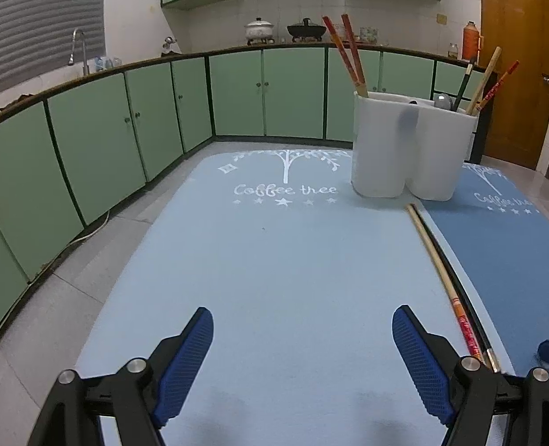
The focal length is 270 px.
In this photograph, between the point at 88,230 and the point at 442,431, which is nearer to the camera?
the point at 442,431

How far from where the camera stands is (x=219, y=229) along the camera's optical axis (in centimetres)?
28.5

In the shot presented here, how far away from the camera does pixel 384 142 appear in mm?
278

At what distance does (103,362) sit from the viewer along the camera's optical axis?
0.514 ft

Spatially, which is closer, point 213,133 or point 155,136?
point 155,136

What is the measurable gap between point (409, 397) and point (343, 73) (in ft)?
6.207

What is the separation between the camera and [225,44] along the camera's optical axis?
7.208 ft

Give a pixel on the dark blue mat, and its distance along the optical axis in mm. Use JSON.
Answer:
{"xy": [524, 263], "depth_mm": 202}

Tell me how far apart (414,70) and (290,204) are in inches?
67.24

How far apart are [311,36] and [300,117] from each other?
0.691 m

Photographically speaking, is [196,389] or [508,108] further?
[508,108]

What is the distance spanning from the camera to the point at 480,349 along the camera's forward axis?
5.45 inches

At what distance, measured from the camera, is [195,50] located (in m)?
2.307

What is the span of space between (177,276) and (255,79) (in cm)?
195.0

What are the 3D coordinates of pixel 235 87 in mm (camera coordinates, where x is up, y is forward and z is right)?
(1048, 1914, -322)

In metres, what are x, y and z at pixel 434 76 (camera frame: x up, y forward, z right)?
(0.991, 1.367, 1.016)

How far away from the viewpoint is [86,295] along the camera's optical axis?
0.876 m

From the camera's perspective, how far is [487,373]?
53 mm

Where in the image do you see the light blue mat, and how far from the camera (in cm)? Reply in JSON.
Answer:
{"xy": [284, 271], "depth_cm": 23.0}
